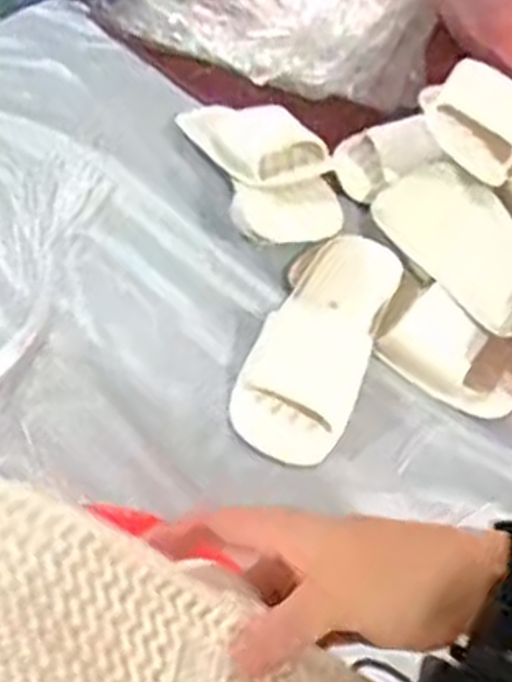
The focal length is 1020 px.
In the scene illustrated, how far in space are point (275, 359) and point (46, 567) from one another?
551 mm

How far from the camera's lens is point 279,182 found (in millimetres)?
1076

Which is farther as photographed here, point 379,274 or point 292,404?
point 379,274

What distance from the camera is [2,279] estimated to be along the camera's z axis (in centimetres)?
102.6

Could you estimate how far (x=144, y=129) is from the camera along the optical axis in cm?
119.8

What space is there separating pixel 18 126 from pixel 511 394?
641mm

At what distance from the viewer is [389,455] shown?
0.911m

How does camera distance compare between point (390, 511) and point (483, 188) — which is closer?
point (390, 511)

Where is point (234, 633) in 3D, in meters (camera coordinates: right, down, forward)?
(-0.009, 0.127, 0.440)

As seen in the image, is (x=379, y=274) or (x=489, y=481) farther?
(x=379, y=274)

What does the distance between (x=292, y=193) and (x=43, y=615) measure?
0.692 meters

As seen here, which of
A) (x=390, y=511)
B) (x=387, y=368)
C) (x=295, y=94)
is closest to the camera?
(x=390, y=511)

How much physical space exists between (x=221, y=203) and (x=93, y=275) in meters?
0.156

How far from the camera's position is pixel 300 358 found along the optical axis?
0.944m

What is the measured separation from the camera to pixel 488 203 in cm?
101.1

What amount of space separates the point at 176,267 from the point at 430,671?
0.624 m

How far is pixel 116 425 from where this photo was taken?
91.0 cm

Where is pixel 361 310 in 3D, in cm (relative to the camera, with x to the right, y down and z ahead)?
(10.1, -2.9, 99.0)

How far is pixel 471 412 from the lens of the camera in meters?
0.945

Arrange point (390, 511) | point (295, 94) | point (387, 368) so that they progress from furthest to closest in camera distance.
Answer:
point (295, 94)
point (387, 368)
point (390, 511)

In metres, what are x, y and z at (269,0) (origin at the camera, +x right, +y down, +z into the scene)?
(0.017, -0.438, 1.339)

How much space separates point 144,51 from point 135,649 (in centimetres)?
102.6

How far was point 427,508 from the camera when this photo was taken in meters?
0.867
